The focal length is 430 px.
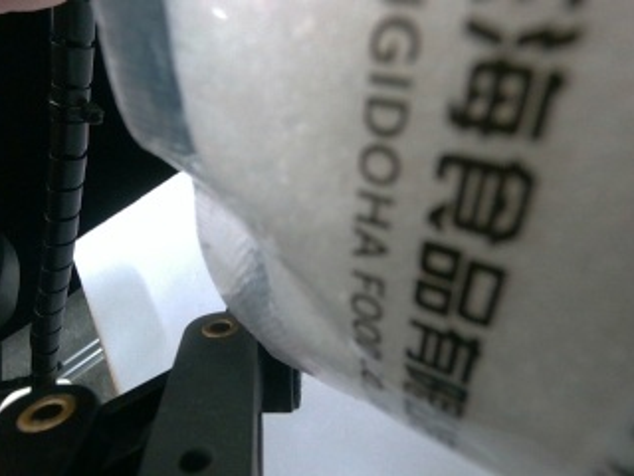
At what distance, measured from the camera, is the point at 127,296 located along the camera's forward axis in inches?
11.66

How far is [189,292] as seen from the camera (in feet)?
0.921

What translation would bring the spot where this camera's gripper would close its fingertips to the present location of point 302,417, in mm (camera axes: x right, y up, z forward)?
(-19, -79, 93)

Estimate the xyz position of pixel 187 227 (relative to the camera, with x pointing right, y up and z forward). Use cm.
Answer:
(-9.7, 0.8, 32.4)

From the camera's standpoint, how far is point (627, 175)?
3.6 cm

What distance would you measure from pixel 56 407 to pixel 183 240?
0.821 feet

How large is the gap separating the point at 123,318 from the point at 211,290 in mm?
63

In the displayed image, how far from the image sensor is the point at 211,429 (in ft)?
0.208

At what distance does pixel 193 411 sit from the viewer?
0.220ft

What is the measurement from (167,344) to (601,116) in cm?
26.1

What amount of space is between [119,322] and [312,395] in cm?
14.8

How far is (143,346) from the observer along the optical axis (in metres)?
0.264

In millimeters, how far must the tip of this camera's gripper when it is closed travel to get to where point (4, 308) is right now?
194

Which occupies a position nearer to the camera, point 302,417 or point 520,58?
point 520,58

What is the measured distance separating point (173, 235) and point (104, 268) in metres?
0.058

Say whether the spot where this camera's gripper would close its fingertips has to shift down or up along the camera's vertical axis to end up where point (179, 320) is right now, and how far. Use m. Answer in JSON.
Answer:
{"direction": "down", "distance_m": 0.044}

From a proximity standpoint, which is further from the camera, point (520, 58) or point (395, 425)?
point (395, 425)

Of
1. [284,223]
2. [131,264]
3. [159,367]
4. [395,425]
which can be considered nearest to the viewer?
[284,223]

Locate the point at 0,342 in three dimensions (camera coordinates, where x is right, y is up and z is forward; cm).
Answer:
(-90.6, -29.9, 125.1)

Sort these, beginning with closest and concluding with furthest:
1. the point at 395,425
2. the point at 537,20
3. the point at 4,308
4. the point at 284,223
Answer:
the point at 537,20 < the point at 284,223 < the point at 395,425 < the point at 4,308

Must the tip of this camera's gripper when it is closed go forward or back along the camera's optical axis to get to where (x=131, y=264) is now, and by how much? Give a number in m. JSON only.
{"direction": "forward", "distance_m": 0.203}

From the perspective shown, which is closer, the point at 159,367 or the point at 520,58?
the point at 520,58

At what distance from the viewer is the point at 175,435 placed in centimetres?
6.2

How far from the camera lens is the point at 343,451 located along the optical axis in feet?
0.621

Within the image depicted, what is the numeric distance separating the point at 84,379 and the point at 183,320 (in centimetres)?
105.3

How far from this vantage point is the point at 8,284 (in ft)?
0.725

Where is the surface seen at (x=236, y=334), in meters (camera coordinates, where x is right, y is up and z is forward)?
(-0.016, -0.020, 0.088)
